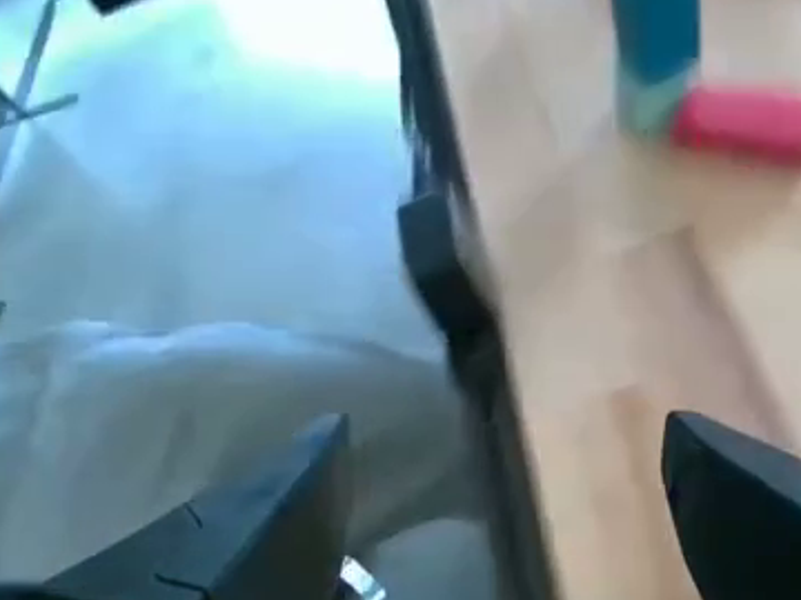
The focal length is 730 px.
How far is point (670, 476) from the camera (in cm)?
10.4
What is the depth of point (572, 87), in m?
0.393
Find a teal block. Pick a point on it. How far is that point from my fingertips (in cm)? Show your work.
Where the fingertips would meet: pixel (519, 440), depth ≈ 10.9 cm
Teal block: pixel (648, 103), depth ≈ 34.3 cm
Ahead = object depth - fingertip depth = 34.3 - 10.9 = 23.4 cm
Right of the fingertips ≈ 8.4 cm
Down from the fingertips ≈ -12.0 cm
Distance = sqrt(ahead^2 + right^2 + down^2) = sqrt(23.4^2 + 8.4^2 + (-12.0)^2) = 27.6 cm
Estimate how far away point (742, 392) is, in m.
0.274
